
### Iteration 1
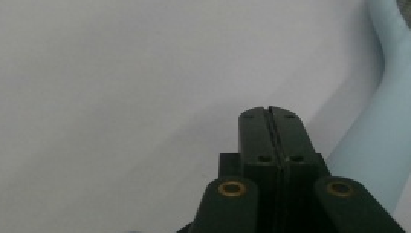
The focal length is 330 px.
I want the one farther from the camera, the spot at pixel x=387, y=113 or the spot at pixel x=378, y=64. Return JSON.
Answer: {"value": "spot at pixel x=378, y=64"}

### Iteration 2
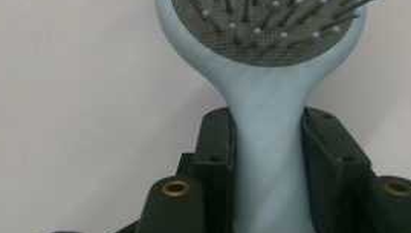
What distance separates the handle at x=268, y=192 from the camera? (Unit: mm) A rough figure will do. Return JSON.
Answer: {"value_mm": 88}
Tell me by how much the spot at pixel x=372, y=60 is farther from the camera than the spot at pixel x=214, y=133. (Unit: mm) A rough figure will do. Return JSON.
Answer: {"value_mm": 98}
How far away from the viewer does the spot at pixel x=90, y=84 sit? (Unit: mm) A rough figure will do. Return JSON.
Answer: {"value_mm": 216}

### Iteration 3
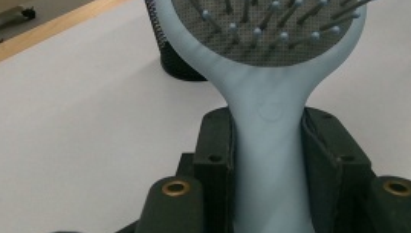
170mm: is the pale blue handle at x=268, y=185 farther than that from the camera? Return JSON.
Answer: {"value": false}
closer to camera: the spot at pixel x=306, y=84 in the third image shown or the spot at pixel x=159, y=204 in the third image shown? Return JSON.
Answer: {"value": "spot at pixel x=159, y=204 in the third image shown"}
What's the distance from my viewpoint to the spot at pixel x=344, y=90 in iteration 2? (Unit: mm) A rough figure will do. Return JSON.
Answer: {"value_mm": 180}
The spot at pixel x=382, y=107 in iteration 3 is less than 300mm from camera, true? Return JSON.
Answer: {"value": true}
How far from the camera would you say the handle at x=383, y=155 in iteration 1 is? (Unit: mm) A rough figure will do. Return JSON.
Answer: {"value_mm": 112}
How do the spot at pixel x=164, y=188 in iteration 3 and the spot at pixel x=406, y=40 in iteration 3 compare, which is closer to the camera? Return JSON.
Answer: {"value": "spot at pixel x=164, y=188 in iteration 3"}
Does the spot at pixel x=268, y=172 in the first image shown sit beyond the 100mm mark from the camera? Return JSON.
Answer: {"value": false}
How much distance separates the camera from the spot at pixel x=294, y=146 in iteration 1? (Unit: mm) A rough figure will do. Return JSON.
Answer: {"value_mm": 85}
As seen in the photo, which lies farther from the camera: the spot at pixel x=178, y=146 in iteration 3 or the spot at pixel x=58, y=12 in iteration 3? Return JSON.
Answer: {"value": "spot at pixel x=58, y=12 in iteration 3"}
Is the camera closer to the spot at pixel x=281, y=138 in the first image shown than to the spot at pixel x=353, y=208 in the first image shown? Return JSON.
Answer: {"value": false}
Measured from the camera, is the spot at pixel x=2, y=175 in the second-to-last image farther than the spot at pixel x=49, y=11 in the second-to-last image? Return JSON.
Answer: {"value": false}
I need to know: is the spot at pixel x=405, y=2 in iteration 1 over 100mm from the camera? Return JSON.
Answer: {"value": true}
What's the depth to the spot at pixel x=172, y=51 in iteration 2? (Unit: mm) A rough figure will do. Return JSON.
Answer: {"value_mm": 220}
